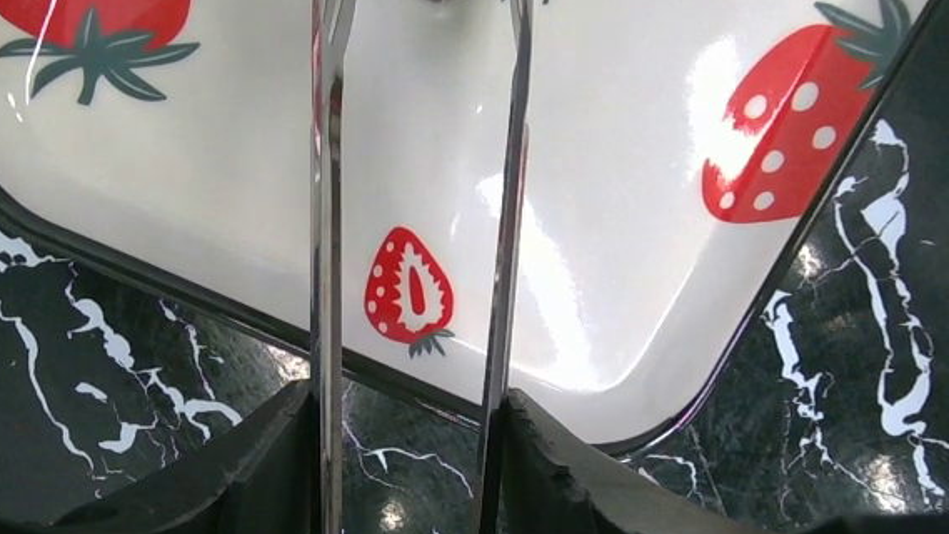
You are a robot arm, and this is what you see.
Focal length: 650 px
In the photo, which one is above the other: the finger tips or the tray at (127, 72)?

the tray at (127, 72)

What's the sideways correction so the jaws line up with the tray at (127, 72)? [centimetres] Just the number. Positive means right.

-9

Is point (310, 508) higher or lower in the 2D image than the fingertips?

lower

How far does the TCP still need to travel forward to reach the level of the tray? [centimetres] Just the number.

11

